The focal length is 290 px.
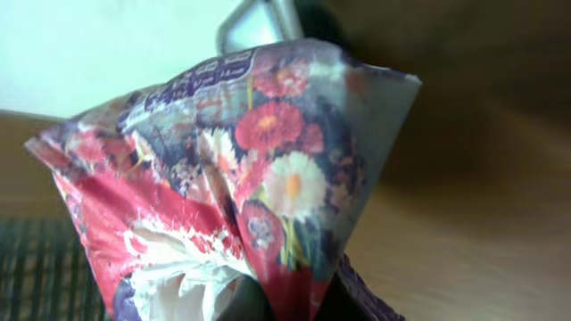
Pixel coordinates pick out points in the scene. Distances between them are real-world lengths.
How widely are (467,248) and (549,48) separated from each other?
10.8 centimetres

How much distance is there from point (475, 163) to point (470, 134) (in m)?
0.017

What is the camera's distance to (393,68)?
0.664 ft

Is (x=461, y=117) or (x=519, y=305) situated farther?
(x=461, y=117)

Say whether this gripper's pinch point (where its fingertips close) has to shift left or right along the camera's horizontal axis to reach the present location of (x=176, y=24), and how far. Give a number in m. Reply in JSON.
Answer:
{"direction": "left", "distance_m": 0.125}

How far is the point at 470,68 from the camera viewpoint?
165 mm

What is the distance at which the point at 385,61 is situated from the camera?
0.682ft

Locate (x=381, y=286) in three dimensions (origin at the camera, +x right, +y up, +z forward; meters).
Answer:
(0.066, -0.086, 0.194)

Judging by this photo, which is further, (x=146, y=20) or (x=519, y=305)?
(x=146, y=20)

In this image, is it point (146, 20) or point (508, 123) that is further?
point (146, 20)

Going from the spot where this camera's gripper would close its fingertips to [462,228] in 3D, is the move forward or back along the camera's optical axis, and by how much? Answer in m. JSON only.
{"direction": "forward", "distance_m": 0.066}

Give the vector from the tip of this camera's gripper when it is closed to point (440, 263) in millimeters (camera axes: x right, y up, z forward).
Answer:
(92, -26, 73)

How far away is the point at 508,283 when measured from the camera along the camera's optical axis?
0.471 ft

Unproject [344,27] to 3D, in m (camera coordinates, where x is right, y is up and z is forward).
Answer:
(0.051, 0.109, 0.238)

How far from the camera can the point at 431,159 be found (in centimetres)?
17.7

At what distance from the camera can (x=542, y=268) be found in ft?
0.441

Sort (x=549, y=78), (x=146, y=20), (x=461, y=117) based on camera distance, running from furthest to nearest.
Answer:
(x=146, y=20) → (x=461, y=117) → (x=549, y=78)

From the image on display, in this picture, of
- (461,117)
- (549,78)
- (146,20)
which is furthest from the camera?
(146,20)

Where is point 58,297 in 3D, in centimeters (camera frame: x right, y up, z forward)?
(-35.3, -21.7, 45.1)

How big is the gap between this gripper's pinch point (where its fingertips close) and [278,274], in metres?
0.025

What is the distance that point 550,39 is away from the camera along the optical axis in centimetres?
14.0

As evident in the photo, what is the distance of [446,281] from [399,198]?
54mm

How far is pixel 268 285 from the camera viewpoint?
0.210ft

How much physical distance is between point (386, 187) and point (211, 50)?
0.309 meters

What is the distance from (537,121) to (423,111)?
0.057 meters

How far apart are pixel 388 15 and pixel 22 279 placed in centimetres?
58.5

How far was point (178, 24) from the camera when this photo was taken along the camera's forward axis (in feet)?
1.106
